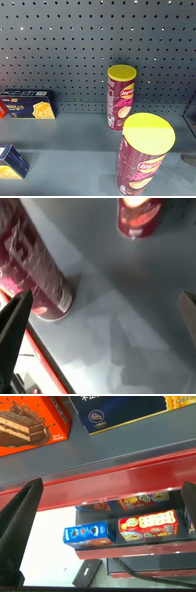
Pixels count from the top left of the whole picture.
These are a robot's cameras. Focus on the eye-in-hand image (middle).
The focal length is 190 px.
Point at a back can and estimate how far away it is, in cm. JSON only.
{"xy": [141, 217], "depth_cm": 27.8}
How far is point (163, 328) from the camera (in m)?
0.265
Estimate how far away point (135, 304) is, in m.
0.283
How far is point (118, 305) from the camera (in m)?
0.286
